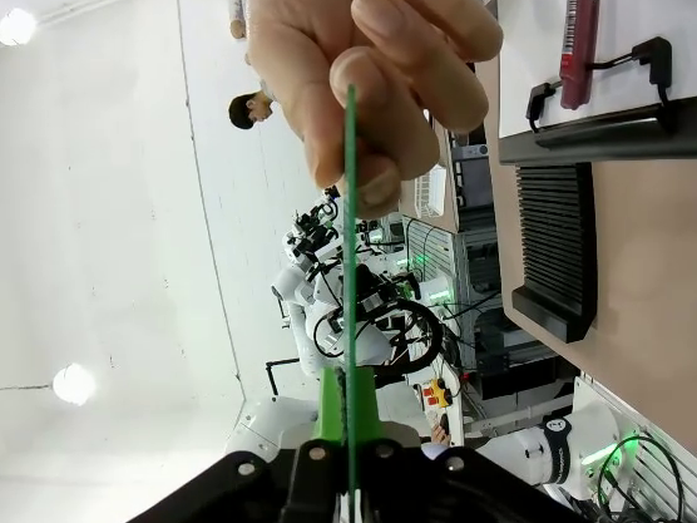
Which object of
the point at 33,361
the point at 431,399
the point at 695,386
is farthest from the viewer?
the point at 33,361

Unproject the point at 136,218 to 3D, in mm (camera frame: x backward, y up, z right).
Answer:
(-4542, 474, -2319)

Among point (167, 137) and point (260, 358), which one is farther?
point (260, 358)

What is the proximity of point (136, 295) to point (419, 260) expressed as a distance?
11.963ft

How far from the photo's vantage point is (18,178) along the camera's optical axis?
13.493 feet

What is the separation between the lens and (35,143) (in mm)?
4090

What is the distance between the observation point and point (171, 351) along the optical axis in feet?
16.155

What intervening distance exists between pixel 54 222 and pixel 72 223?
22.9 centimetres

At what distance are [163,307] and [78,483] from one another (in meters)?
2.196

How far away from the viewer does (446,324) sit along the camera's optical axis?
1.869 m

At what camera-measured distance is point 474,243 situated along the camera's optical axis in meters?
1.715

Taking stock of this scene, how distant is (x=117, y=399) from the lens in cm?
486.3

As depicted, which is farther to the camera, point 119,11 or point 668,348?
point 119,11

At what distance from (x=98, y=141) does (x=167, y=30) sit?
141.6cm

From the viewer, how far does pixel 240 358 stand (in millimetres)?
5194

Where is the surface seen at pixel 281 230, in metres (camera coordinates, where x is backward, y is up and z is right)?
(-4.985, 0.351, -0.747)

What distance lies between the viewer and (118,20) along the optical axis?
4022 mm

